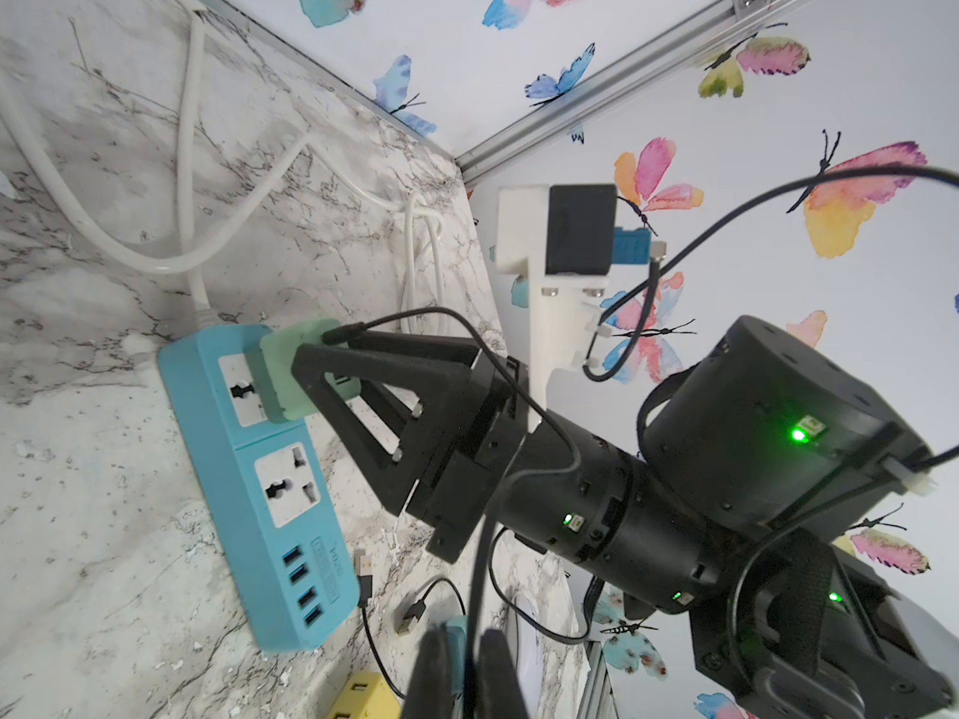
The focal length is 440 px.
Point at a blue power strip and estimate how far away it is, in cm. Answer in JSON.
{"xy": [255, 461], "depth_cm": 21.4}
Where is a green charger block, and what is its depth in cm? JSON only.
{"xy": [285, 401], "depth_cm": 21.2}
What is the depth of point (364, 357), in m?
0.177
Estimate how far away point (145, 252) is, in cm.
22.2
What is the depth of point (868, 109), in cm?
48.6
